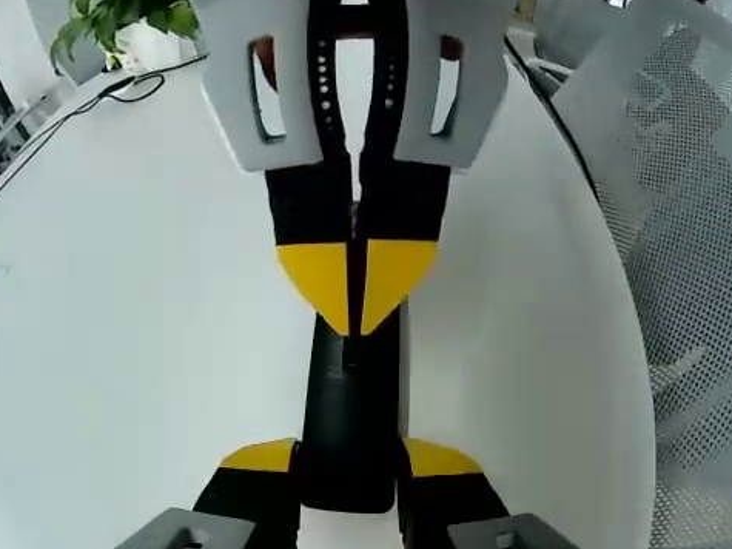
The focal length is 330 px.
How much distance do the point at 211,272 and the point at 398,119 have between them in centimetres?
14.6

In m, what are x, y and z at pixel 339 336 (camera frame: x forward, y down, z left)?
(0.148, 0.029, 0.012)

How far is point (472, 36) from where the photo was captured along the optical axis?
6.7 centimetres

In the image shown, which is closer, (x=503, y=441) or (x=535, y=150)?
(x=503, y=441)

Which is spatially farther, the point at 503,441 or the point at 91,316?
the point at 91,316

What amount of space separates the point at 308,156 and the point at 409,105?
33 millimetres

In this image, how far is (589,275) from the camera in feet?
0.544

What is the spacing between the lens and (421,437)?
129mm

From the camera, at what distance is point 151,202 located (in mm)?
222

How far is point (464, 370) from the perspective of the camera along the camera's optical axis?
0.143 metres

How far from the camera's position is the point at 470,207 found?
0.197m

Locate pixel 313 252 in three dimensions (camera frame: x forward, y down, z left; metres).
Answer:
(0.112, -0.008, 0.018)

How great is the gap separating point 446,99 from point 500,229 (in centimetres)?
16.7

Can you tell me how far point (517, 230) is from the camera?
0.186 metres

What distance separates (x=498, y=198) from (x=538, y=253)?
0.048 metres

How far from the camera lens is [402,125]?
0.285 feet

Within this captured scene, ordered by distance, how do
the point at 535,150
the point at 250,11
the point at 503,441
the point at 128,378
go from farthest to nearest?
the point at 535,150
the point at 128,378
the point at 503,441
the point at 250,11

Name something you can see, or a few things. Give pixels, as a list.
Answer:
- dark cable [73, 114]
